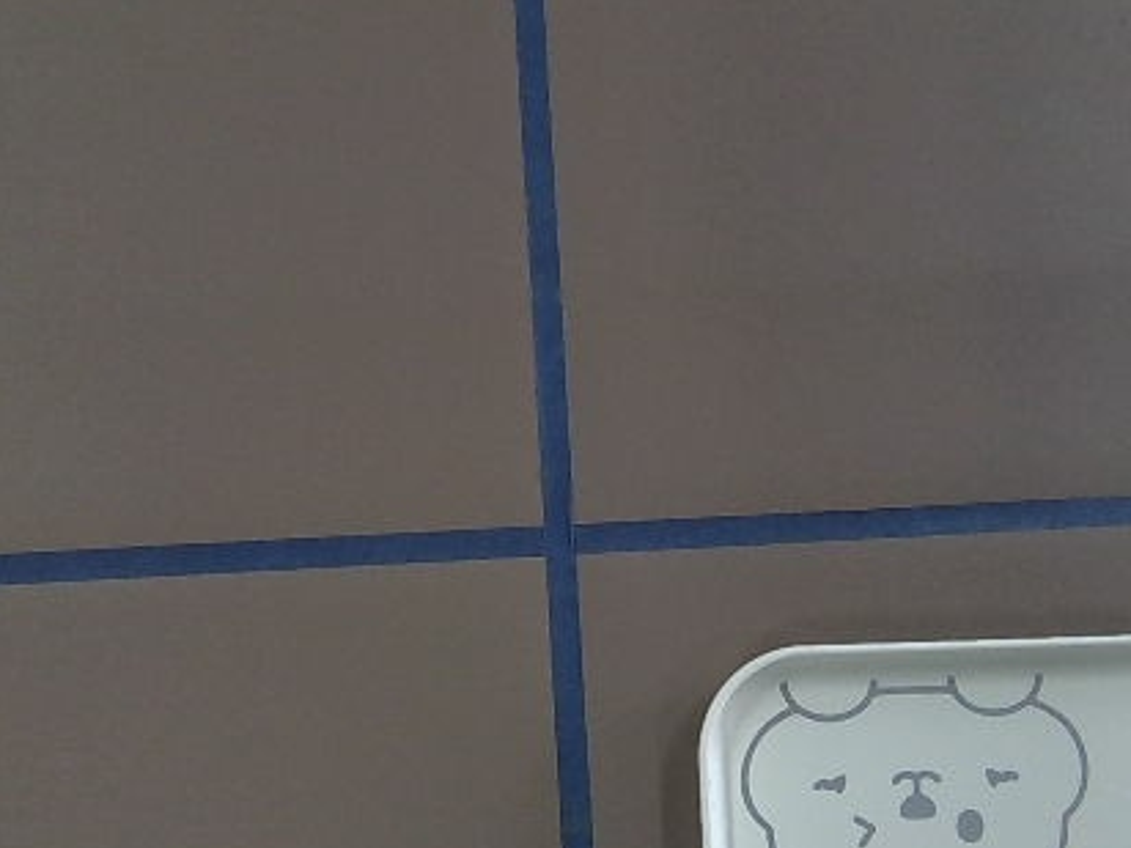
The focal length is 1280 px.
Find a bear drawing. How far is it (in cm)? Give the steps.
Position in the image: (912, 808)
Endpoints: (766, 839), (1065, 829)
Apparent size = sqrt((1065 - 766)**2 + (839 - 829)**2) = 299 px
Real size ~ 9.8 cm
Depth = focal length * real size / apparent size = 1280 * 9.8 / 299 = 42.0 cm
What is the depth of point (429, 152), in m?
0.419
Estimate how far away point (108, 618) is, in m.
0.403
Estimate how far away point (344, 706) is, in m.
0.406
